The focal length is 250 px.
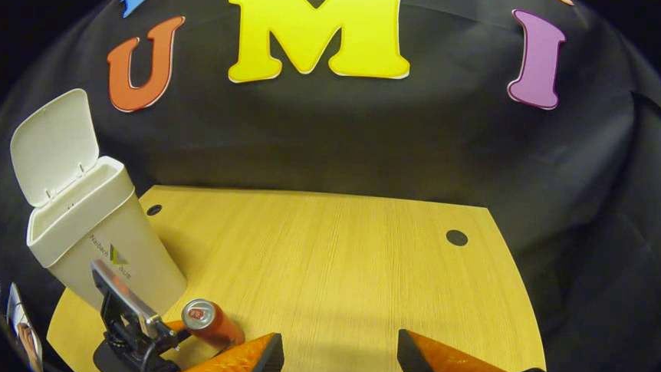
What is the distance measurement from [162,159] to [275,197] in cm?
36.1

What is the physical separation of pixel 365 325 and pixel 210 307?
234mm

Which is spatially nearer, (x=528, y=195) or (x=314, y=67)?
(x=314, y=67)

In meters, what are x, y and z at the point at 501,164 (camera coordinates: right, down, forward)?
(0.393, -0.077, 0.472)

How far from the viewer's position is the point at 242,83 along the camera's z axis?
44.1cm

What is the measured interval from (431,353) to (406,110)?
0.448 meters

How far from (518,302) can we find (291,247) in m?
0.486

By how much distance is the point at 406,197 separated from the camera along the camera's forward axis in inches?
23.56

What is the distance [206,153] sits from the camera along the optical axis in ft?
1.806

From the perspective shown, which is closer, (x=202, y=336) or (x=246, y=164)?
(x=202, y=336)

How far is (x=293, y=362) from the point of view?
0.260 m

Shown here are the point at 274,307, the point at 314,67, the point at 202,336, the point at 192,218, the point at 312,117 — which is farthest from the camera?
the point at 192,218

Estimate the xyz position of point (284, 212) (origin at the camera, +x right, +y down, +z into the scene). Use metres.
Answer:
(-0.109, 0.068, 0.567)

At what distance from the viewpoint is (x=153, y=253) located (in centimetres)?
29.6

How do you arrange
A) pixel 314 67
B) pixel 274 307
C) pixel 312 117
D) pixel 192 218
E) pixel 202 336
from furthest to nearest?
pixel 192 218 > pixel 312 117 > pixel 314 67 > pixel 274 307 > pixel 202 336

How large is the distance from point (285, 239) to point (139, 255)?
11.52 inches

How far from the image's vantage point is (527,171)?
0.459 meters

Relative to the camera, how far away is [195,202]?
0.607m

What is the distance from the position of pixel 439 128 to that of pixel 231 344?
0.561 m

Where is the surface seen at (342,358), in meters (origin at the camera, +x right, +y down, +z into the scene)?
(0.015, 0.276, 0.267)

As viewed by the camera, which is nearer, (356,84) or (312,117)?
(356,84)

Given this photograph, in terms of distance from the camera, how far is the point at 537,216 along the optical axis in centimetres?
51.8

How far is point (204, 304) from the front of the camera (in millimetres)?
241
